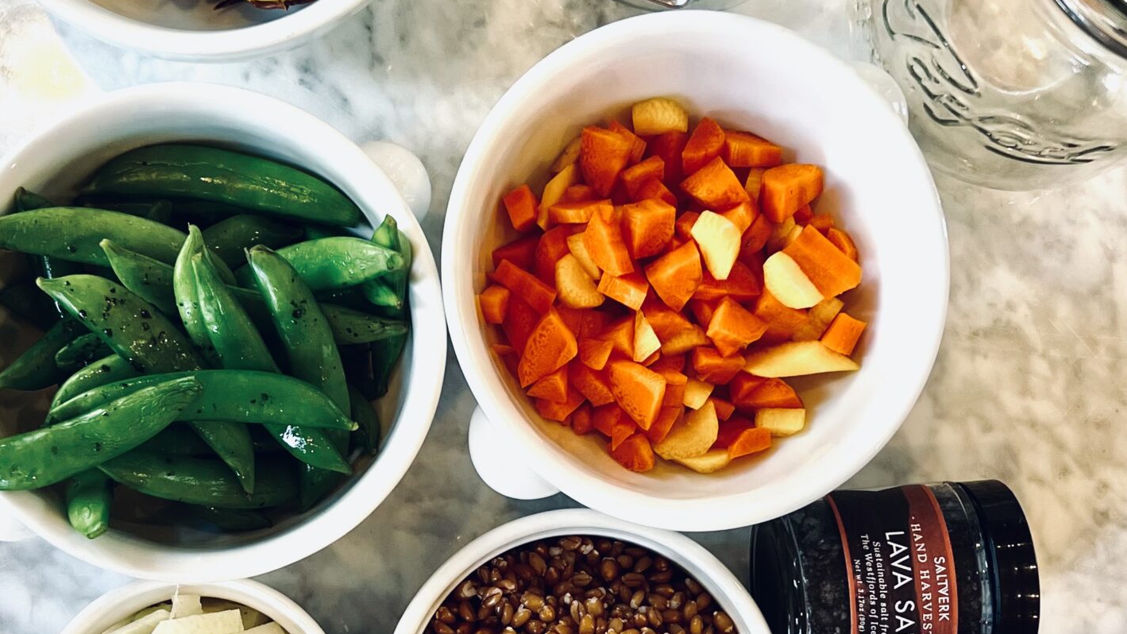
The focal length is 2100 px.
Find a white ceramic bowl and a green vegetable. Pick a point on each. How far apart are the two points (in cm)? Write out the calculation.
White ceramic bowl: at (853, 191), depth ≈ 54.0 cm
Green vegetable: at (223, 183), depth ≈ 52.7 cm
Gap across the image ≈ 15.9 cm
Depth gap = 54.0 − 52.7 = 1.3 cm
Distance = √(gap across the image² + depth gap²) = √(15.9² + 1.3²) = 16.0 cm
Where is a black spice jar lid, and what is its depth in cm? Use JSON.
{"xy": [1008, 577], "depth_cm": 55.5}
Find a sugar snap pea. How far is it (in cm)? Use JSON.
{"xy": [233, 400], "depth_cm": 50.9}
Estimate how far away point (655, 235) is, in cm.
53.0
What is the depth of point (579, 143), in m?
0.550
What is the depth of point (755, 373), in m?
0.537
